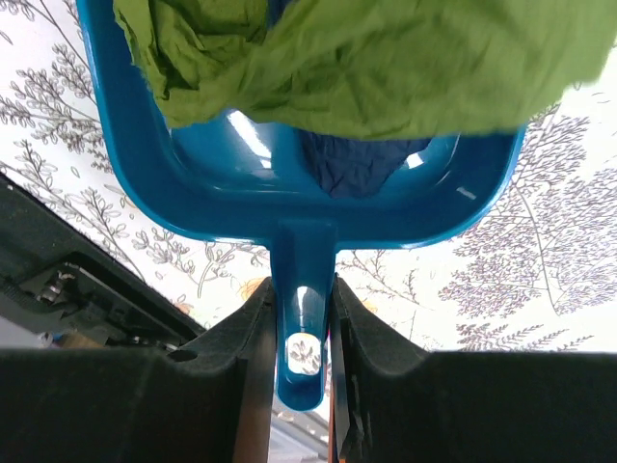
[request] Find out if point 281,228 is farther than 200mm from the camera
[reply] nope
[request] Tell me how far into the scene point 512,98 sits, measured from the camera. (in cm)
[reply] 8.1cm
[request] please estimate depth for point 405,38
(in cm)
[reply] 8.1cm
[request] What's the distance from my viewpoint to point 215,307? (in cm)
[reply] 24.7cm
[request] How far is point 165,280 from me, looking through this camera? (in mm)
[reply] 230mm
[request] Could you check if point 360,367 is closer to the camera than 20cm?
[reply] yep
